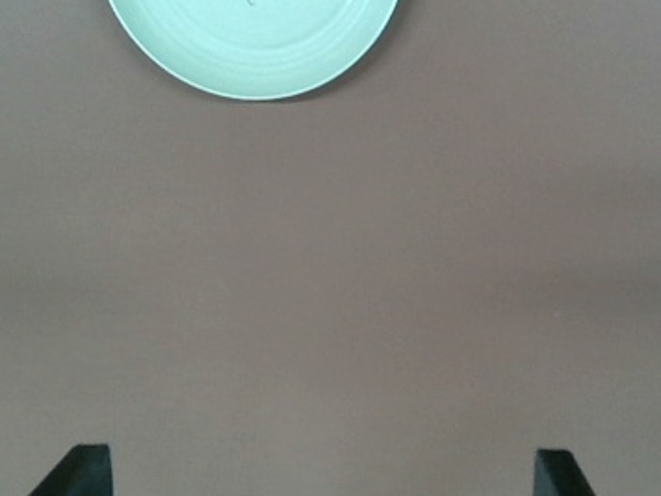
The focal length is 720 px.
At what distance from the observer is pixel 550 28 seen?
0.535 metres

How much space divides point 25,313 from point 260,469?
0.250 m

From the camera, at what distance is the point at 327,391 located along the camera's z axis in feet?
2.121

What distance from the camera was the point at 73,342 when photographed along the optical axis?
64.6cm

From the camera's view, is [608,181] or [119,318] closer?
[608,181]

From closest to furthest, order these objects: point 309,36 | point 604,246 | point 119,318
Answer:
1. point 309,36
2. point 604,246
3. point 119,318

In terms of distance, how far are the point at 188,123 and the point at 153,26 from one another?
0.079 m

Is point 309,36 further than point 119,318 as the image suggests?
No

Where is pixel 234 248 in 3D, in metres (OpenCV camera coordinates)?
(-0.079, -0.001, 0.609)

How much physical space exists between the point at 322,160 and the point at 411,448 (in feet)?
0.908

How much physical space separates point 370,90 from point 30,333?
14.27 inches

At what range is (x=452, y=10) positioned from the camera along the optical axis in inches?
21.08

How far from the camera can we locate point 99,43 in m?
0.561

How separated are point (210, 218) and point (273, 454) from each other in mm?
228

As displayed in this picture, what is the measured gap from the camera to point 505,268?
1.969 feet

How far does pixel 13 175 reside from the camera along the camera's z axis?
0.600 meters

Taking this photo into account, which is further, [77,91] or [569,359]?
[569,359]

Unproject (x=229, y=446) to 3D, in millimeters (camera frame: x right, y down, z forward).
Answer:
(-91, 180, 671)

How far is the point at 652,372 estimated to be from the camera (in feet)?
2.042

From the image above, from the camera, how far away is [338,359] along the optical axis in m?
0.636

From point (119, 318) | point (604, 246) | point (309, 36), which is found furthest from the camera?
point (119, 318)

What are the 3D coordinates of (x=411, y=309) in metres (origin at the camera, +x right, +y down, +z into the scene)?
(0.070, 0.052, 0.617)

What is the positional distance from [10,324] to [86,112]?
0.203m
